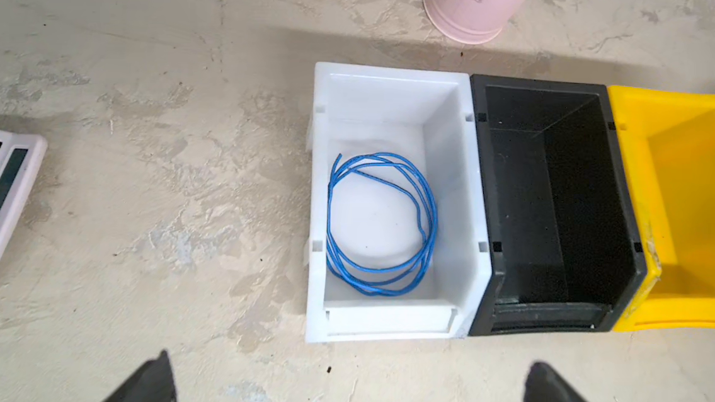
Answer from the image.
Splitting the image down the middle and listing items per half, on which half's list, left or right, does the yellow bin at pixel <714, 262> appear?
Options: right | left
right
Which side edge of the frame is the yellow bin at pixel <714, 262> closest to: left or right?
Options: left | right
right
